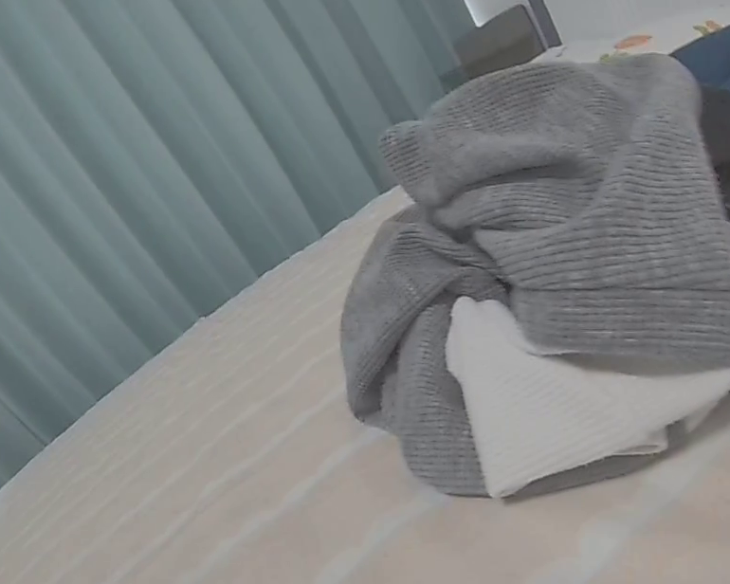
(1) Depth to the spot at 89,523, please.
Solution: Roughly 0.40 meters
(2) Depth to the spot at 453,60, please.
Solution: Roughly 1.51 meters
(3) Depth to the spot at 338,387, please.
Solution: Roughly 0.34 meters
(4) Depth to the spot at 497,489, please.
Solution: Roughly 0.16 meters
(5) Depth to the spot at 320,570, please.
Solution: Roughly 0.19 meters
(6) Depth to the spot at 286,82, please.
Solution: Roughly 1.34 meters
